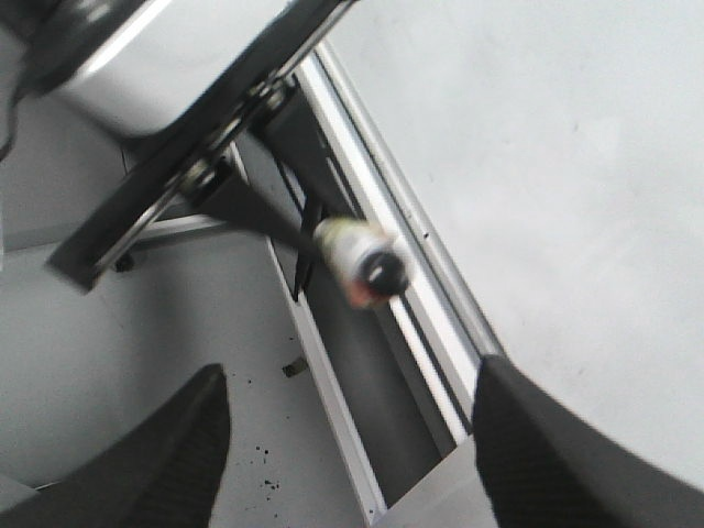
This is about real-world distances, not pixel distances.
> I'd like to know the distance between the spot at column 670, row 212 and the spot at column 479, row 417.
about 13.3 centimeters
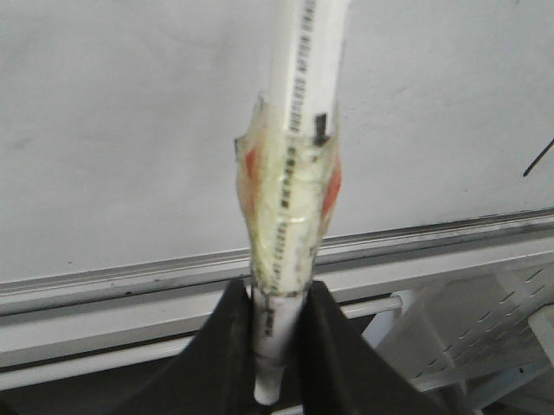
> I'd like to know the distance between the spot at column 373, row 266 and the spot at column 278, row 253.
about 19.9 centimeters
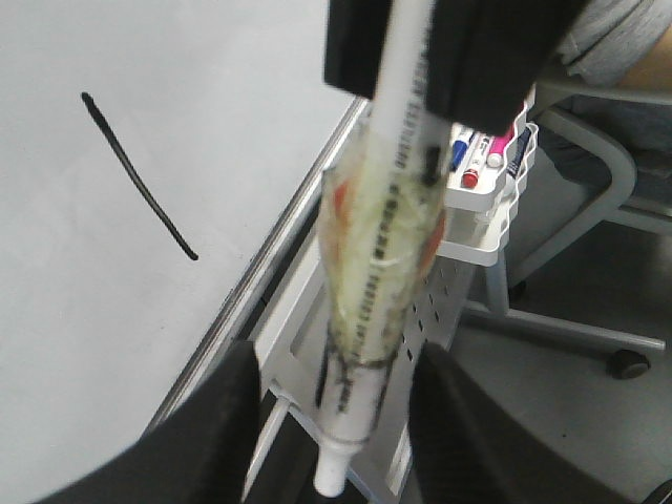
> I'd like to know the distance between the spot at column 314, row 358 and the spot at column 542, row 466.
about 32.0 centimeters
